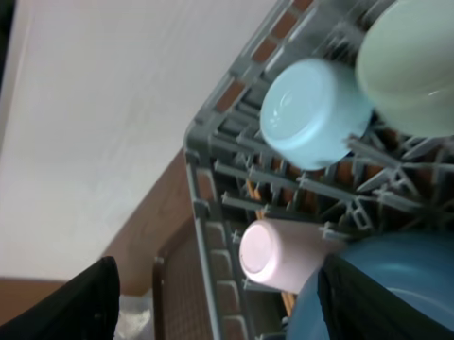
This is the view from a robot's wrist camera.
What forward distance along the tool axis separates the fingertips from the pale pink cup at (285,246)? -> About 0.138 metres, forward only.
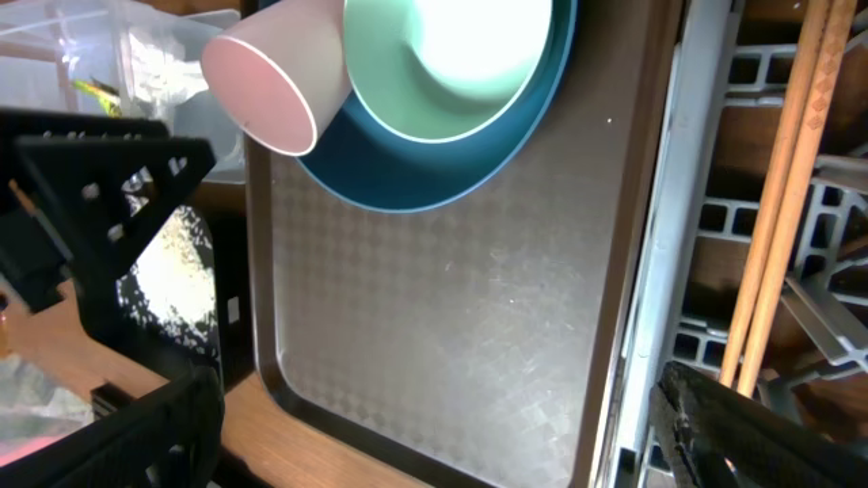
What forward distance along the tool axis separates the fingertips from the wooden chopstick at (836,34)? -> About 0.118 metres, forward only.
